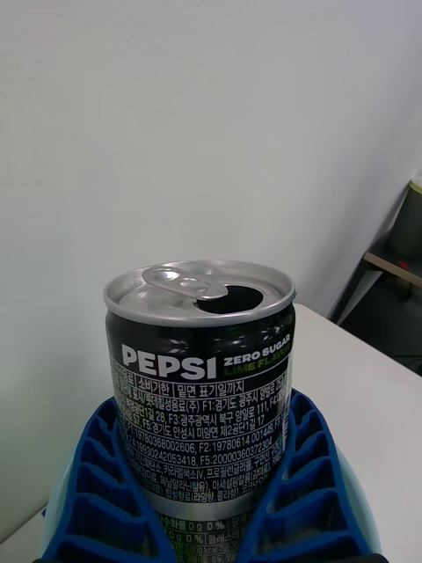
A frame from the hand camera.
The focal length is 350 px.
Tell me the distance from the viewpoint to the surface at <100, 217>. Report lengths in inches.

9.4

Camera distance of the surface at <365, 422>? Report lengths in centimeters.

49.9

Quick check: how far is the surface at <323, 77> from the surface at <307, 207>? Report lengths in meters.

0.195

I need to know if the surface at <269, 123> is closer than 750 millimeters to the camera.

yes

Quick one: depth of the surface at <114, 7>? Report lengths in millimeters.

179

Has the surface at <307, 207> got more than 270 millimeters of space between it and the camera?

yes

